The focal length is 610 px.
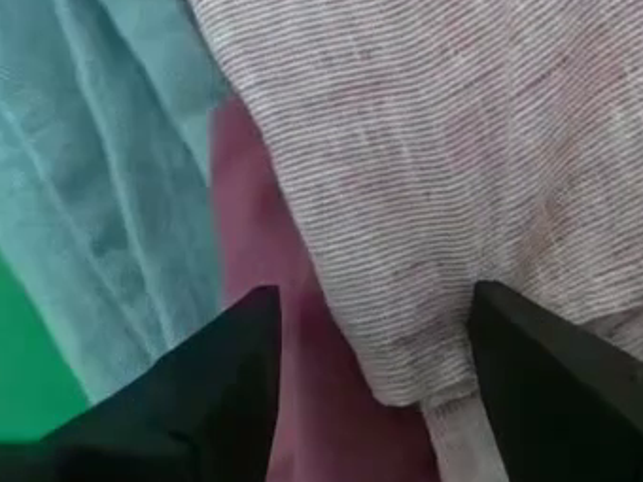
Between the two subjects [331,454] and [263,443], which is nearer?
[263,443]

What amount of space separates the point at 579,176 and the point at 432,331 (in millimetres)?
35

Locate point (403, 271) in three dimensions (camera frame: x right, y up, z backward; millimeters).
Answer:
(13, -5, -100)

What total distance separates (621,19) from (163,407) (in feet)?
0.271

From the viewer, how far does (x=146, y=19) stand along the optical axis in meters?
0.123

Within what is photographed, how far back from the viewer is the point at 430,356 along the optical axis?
0.105 meters

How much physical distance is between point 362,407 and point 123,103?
0.261 feet

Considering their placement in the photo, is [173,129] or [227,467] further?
[173,129]

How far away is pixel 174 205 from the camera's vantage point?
0.133 metres

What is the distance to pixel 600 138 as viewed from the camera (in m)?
0.096

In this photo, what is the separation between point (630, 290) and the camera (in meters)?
0.097

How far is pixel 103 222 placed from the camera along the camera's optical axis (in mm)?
135

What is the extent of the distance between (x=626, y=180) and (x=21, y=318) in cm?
16.7

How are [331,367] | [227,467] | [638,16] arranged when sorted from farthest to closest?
[331,367] → [638,16] → [227,467]

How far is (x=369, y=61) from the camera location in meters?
0.094

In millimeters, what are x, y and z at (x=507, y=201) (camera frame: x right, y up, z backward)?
(31, 7, -101)

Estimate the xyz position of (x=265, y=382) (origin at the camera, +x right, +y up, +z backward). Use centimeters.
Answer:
(-0.8, -1.9, -8.5)

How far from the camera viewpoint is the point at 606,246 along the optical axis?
9.8cm

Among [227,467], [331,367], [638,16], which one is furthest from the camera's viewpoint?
[331,367]

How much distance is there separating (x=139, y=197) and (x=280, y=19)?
0.058 m

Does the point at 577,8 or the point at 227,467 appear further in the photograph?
the point at 577,8

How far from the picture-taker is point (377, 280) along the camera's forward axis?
0.100m

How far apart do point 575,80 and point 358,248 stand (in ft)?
0.141
